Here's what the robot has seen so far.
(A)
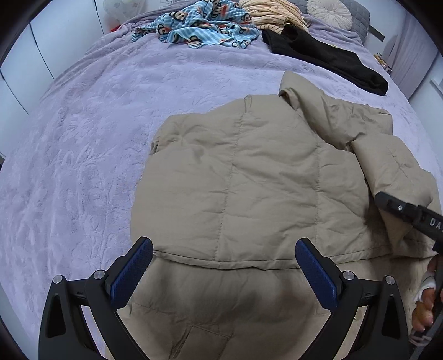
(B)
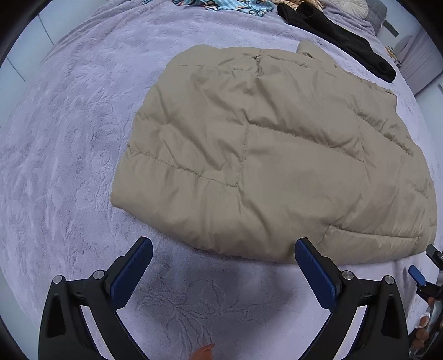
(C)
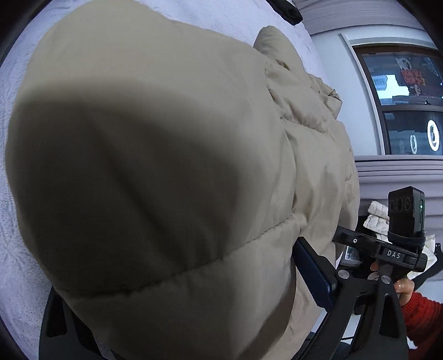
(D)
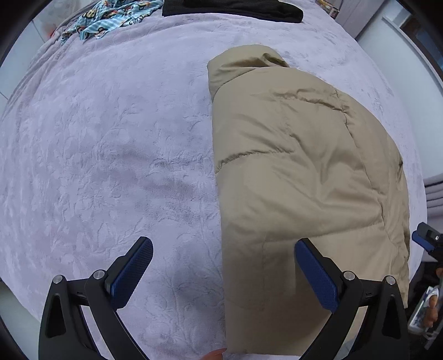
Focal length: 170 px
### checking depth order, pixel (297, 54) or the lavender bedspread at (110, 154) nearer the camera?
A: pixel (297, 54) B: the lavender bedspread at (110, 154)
B

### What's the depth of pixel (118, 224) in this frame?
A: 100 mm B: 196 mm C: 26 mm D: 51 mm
B

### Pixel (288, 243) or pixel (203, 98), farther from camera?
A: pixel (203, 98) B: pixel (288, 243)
A

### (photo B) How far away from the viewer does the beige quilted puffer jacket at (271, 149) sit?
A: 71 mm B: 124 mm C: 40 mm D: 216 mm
B

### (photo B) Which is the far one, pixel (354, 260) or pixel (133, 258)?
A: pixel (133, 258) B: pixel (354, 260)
B

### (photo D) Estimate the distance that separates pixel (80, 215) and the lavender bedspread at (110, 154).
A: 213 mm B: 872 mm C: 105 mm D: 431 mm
C

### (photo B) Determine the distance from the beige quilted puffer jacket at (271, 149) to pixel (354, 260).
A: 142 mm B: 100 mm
A

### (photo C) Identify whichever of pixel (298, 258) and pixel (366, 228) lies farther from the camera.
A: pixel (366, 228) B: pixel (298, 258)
A

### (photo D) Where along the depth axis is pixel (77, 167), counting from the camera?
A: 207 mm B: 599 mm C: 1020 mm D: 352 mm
A

